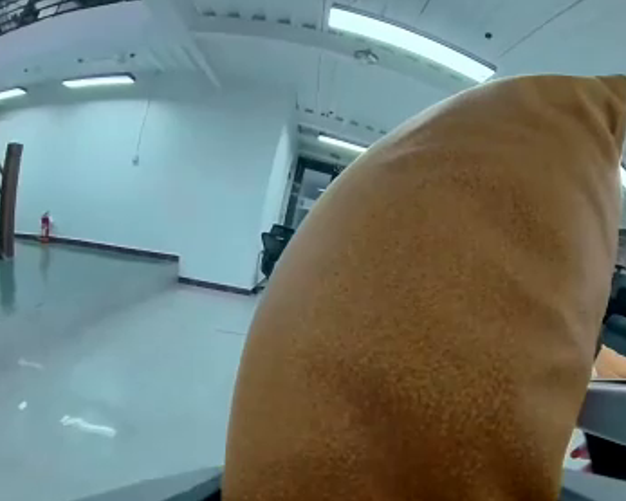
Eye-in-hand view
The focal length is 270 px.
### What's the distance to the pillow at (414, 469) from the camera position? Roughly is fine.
5 cm from the camera.

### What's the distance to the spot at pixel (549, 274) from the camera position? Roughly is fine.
6 cm from the camera.

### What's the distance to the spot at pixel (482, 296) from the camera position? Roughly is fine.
7 cm from the camera.

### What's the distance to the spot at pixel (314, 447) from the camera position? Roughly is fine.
6 cm from the camera.

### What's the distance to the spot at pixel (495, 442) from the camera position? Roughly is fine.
5 cm from the camera.

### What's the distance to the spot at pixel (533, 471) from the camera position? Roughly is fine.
4 cm from the camera.

